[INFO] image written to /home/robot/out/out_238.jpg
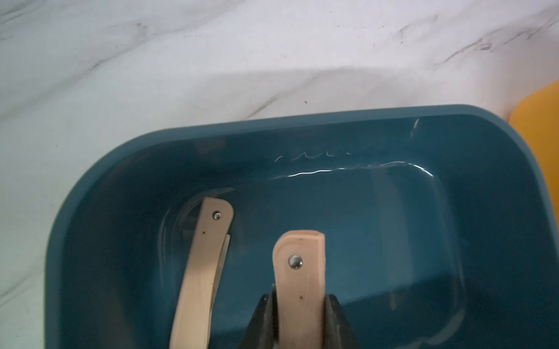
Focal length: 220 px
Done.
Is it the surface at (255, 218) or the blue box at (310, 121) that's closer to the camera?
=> The blue box at (310, 121)
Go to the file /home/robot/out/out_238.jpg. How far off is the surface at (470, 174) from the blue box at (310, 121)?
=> Roughly 130 mm
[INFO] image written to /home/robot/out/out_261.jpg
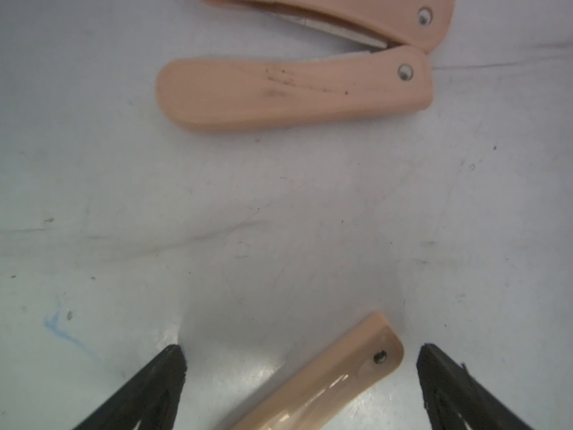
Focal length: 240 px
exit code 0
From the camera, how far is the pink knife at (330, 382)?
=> Roughly 97 mm
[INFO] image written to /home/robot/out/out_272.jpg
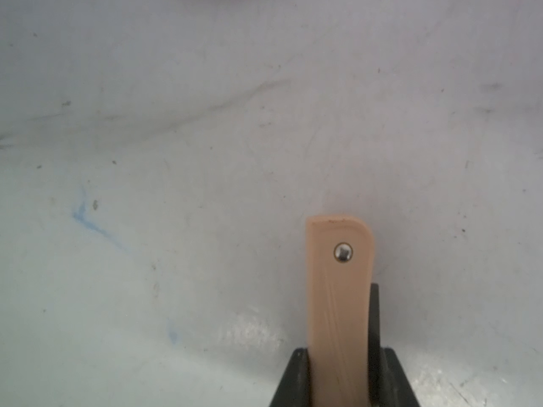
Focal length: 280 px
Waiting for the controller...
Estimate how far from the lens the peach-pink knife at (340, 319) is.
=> Roughly 82 mm
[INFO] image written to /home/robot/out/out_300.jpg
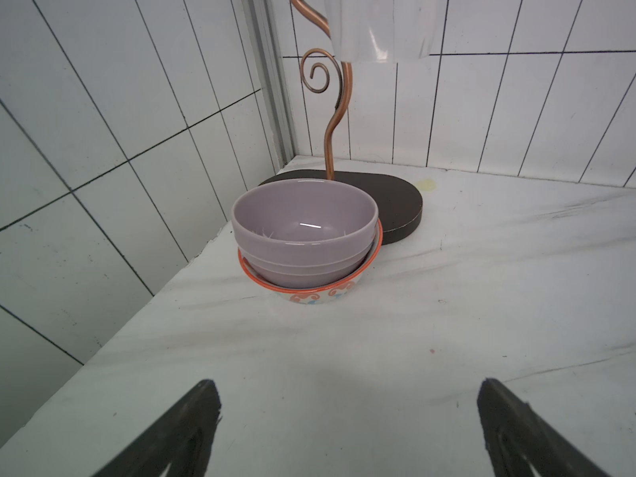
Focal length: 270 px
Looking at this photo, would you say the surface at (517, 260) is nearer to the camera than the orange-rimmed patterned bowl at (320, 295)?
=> Nope
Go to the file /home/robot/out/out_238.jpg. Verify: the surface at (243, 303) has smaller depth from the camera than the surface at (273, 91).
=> Yep
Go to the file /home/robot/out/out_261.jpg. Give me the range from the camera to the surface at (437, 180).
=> Roughly 96 mm
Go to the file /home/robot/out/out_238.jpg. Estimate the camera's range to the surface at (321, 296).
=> Roughly 83 mm
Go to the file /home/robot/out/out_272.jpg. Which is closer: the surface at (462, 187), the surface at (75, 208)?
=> The surface at (462, 187)
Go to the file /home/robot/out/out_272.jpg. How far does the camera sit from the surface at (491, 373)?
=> Roughly 84 mm
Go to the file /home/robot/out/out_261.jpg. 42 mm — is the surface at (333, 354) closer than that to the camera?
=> Nope
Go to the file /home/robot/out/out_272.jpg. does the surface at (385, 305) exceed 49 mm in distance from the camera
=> Yep
